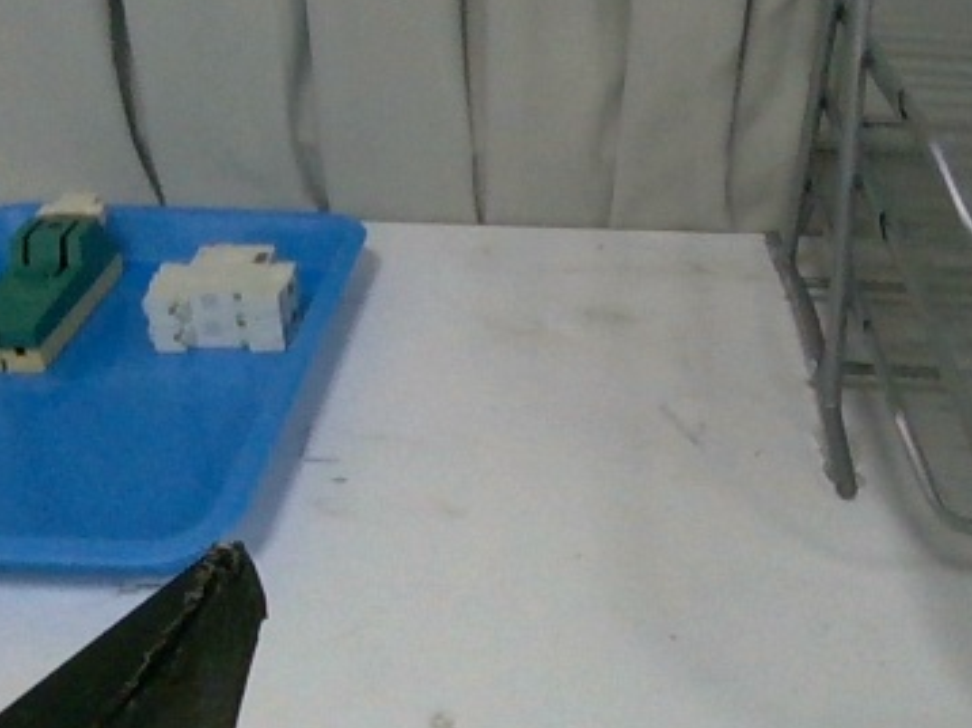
Jaw opening for the white component @ (223, 302)?
8.6 cm.
Determine the distance from the white component @ (223, 302) to the green-and-cream component @ (42, 283).
11.8 cm.
